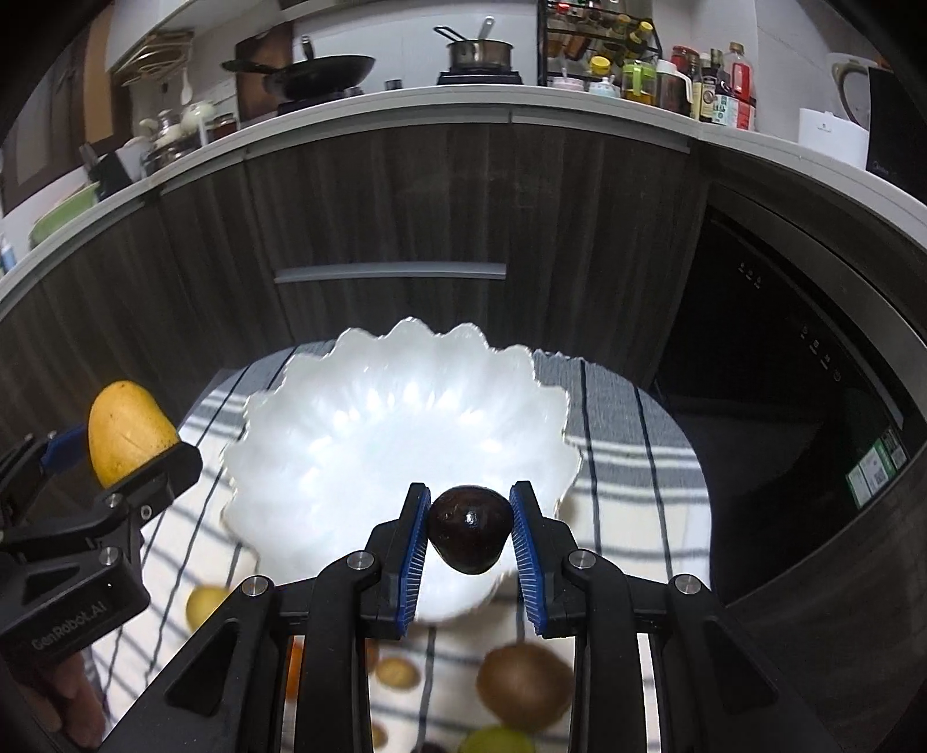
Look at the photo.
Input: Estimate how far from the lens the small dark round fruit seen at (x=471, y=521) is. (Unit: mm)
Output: 103 mm, roughly.
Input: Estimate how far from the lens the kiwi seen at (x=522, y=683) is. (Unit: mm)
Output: 151 mm, roughly.
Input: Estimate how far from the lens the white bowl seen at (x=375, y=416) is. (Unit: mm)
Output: 348 mm, roughly.
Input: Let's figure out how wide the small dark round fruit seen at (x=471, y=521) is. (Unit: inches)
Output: Roughly 1.0 in.
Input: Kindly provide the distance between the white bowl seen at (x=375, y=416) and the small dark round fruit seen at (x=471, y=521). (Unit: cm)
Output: Roughly 26.3 cm.
